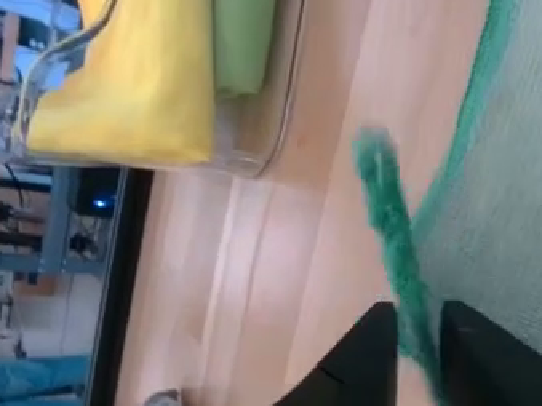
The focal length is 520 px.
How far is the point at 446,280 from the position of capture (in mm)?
154

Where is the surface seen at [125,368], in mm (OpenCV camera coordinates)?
(-114, 133, 431)

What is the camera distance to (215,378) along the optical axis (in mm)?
288

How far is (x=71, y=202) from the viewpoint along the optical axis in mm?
2937

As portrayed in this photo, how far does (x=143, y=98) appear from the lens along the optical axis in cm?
25.4

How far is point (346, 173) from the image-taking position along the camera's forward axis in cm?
20.9

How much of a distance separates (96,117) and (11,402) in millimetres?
2737

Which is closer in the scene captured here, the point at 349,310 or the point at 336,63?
the point at 349,310

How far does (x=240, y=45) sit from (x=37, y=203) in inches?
117.38

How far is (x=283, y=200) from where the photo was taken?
24.9 cm

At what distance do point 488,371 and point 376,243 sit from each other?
4.69 inches

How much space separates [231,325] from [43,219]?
295.9 cm

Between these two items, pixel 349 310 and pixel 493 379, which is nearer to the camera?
pixel 493 379

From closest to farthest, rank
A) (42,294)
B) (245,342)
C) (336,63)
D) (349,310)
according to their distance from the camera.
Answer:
(349,310)
(336,63)
(245,342)
(42,294)

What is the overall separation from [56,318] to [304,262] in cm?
425.9

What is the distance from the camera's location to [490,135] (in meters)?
0.148

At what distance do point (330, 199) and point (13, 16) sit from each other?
10.088ft

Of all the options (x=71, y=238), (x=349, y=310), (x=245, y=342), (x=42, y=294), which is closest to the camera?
(x=349, y=310)

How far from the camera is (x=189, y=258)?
0.342 m

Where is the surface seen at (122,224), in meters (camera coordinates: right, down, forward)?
(-0.118, 0.019, 0.449)

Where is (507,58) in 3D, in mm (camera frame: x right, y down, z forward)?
(70, -43, 147)

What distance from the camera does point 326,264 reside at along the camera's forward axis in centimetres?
21.1
